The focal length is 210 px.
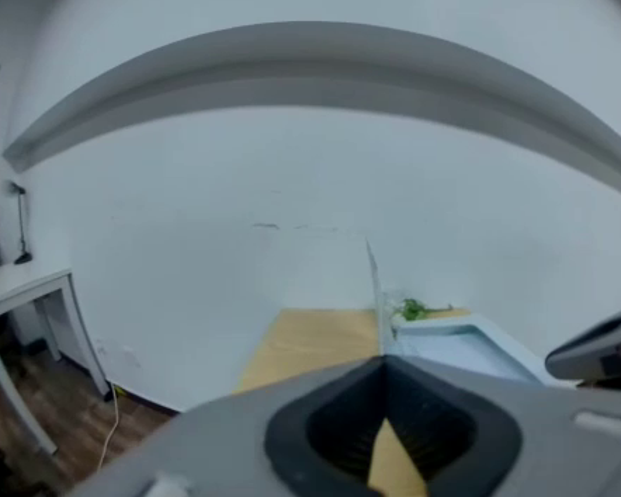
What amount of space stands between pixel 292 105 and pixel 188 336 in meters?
0.94

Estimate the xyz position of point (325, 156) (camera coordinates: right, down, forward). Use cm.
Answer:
(3.6, -28.0, 62.5)

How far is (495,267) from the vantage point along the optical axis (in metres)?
0.57

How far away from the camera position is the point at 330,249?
670 mm

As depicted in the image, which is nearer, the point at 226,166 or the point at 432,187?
the point at 432,187

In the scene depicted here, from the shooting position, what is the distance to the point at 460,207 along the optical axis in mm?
569

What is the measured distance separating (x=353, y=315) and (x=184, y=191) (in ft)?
2.34

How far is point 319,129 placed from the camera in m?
0.61

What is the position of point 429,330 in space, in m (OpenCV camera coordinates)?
(0.286, 0.210, 0.449)

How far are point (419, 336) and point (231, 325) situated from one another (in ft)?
2.16

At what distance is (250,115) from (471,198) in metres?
0.78

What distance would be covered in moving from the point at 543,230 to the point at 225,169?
3.926ft

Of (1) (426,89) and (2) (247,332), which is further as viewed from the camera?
(2) (247,332)

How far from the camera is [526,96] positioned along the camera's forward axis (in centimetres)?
39.7

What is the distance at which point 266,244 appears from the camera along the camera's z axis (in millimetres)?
705

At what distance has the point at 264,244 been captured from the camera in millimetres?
706

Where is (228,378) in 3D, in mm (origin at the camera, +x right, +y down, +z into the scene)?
(-378, 544, 847)

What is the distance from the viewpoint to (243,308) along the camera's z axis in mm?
762

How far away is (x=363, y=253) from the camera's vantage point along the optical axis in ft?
2.14

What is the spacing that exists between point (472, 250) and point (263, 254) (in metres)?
0.71

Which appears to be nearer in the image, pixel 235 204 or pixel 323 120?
pixel 323 120
